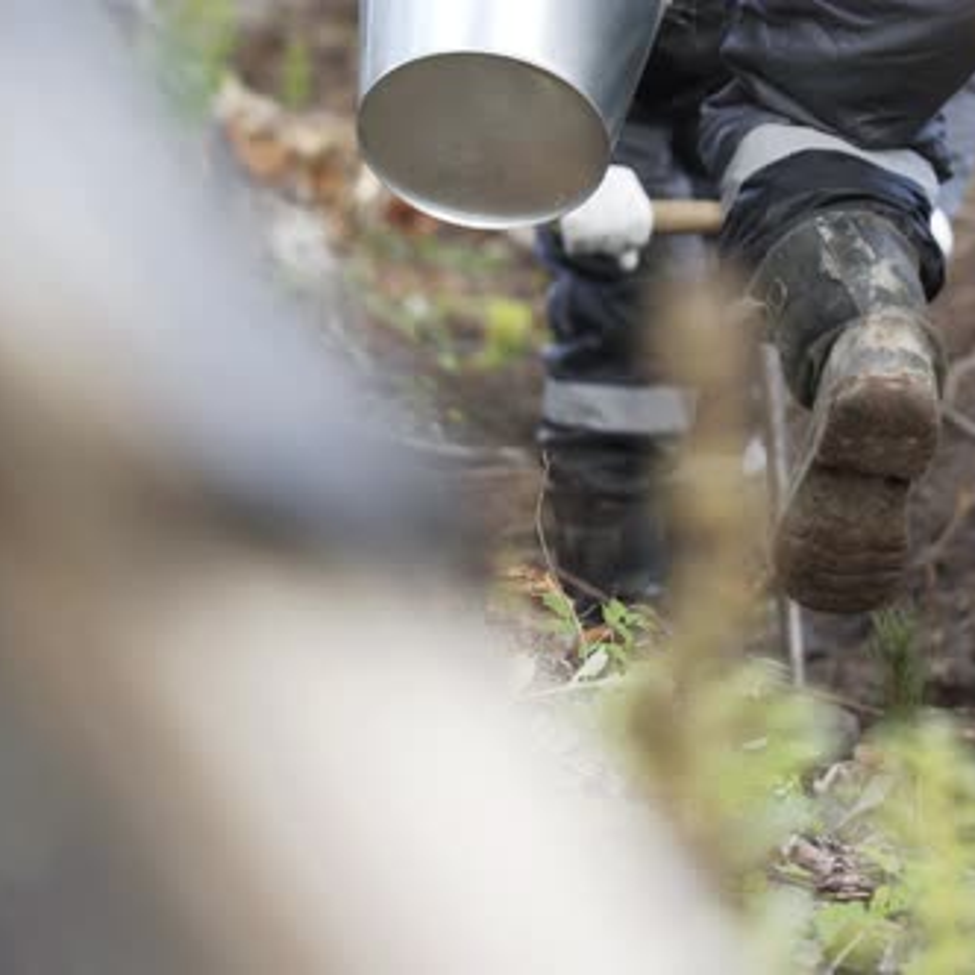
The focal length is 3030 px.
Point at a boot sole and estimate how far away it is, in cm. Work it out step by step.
Location: (856, 494)
Endpoints: (817, 609), (897, 377)
Span in pixels = √((897 − 817)² + (609 − 377)²) = 245 px
Actual span ≈ 21.5 cm
Depth = focal length × actual span ÷ span in pixels = 3030 × 21.5 ÷ 245 = 265.9 cm
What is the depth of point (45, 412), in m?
1.75
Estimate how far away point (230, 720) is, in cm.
175.2
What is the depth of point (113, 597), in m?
1.74
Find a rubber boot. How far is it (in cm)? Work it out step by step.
Location: (850, 403)
Endpoints: (850, 212), (853, 612)
Span in pixels = √((853 − 850)² + (612 − 212)²) = 400 px
Actual span ≈ 35.2 cm
Depth = focal length × actual span ÷ span in pixels = 3030 × 35.2 ÷ 400 = 266.6 cm
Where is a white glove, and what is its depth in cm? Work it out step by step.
Location: (612, 221)
Endpoints: (580, 254), (641, 183)
Span in pixels = √((641 − 580)² + (254 − 183)²) = 94 px
Actual span ≈ 9.8 cm
Depth = focal length × actual span ÷ span in pixels = 3030 × 9.8 ÷ 94 = 315.9 cm
